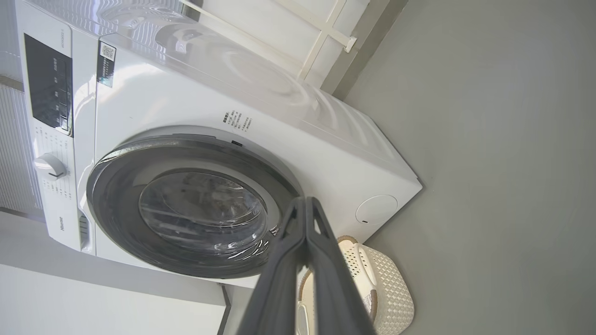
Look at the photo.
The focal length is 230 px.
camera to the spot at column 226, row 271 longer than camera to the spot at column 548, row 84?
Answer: Yes.
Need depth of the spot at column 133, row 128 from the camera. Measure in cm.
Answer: Approximately 37.2 cm.
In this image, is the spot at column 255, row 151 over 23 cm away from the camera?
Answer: Yes.
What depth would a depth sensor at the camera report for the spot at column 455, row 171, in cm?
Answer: Approximately 47.5 cm.
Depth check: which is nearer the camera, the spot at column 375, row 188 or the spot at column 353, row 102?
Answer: The spot at column 375, row 188.
